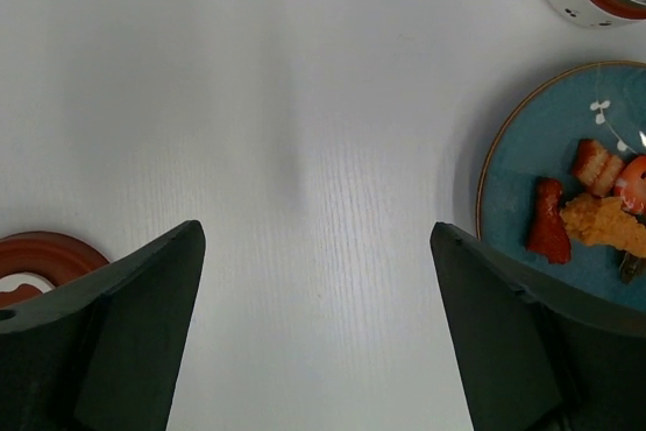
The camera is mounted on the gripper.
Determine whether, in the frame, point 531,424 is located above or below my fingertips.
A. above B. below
B

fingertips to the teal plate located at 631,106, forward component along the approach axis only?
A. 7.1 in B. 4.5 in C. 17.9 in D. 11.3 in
A

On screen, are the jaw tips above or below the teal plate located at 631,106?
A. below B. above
A

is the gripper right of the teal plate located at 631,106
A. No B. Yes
A

